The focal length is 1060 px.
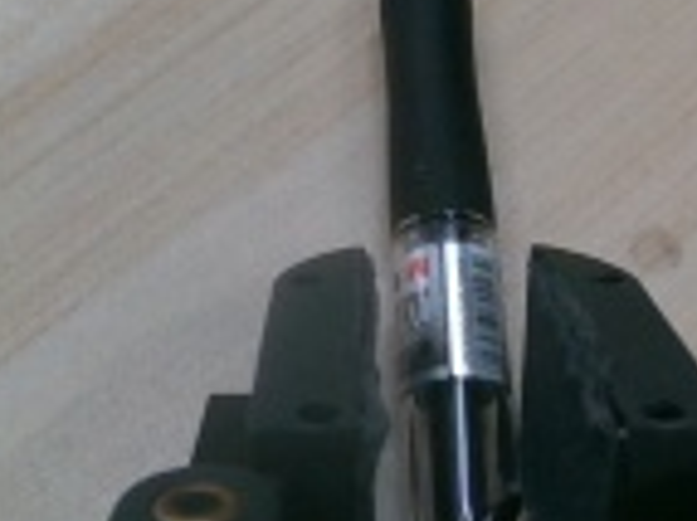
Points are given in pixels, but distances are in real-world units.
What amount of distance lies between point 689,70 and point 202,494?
0.326ft

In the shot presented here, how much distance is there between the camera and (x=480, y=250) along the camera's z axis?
10.1cm

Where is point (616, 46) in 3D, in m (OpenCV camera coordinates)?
(0.036, -0.029, 0.143)

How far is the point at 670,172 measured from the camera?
0.134 metres

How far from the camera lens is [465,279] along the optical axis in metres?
0.099

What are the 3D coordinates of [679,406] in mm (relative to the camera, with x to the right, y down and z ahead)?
(23, 10, 72)

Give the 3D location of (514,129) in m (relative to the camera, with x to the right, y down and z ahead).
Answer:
(0.021, -0.017, 0.135)

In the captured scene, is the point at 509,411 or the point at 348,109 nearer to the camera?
the point at 509,411

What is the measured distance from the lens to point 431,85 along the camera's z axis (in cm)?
12.1

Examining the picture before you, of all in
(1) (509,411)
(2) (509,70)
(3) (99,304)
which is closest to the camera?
(1) (509,411)

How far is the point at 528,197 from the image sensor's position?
130mm

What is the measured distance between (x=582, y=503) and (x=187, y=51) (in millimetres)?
84

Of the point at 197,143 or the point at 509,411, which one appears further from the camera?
the point at 197,143

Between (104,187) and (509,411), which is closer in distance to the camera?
(509,411)

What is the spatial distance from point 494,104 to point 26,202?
0.194ft

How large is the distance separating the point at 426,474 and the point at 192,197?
50 mm

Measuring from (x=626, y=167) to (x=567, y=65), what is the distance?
1.7cm

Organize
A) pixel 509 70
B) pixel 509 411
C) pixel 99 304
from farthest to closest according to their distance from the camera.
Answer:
1. pixel 509 70
2. pixel 99 304
3. pixel 509 411

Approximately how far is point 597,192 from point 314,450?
0.070 meters

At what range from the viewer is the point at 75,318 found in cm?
11.7

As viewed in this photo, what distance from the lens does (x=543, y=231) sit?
0.418 ft

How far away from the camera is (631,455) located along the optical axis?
71mm

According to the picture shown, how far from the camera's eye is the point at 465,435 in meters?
0.093
